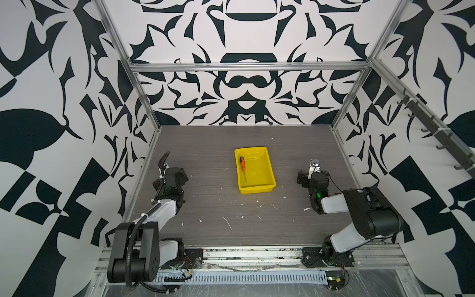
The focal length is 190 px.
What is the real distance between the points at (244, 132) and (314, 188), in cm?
61.2
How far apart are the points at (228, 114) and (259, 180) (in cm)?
48.5
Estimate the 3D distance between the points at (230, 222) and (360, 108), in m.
0.92
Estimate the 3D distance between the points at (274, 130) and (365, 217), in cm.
84.1
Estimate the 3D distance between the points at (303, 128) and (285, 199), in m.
0.56
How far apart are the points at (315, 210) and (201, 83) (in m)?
0.85
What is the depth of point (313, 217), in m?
0.86
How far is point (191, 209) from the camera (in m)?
0.89
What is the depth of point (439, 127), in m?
0.60
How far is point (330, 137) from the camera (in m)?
1.21
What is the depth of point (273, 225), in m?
0.84
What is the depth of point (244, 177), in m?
0.99
